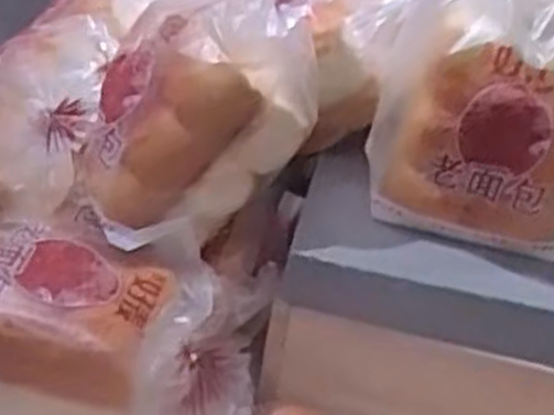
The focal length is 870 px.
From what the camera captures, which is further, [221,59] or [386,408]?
[386,408]

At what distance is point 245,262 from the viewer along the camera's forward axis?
0.714 m

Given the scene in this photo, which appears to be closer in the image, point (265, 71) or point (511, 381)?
point (265, 71)

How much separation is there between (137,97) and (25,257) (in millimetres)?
143

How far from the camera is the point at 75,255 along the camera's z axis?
2.105 feet

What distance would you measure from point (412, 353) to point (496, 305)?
0.075m

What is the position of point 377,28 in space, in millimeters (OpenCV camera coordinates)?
(82, -148, 713)

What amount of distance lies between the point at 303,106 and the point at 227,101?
0.206 feet

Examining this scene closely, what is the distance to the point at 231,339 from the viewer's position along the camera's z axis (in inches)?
27.73

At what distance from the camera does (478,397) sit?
704 millimetres

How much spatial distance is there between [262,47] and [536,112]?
0.202m

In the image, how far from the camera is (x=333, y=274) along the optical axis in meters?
0.677

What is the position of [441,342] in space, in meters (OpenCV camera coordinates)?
(0.125, 0.103, 0.688)

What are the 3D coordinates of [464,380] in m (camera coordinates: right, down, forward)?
(0.144, 0.132, 0.698)

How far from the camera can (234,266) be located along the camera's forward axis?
0.714 metres

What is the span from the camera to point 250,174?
0.674 m

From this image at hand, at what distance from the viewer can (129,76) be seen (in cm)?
64.4

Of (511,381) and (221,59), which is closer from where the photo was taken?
(221,59)

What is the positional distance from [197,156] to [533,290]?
27.0 centimetres

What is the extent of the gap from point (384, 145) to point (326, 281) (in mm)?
122

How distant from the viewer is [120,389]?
0.599 metres
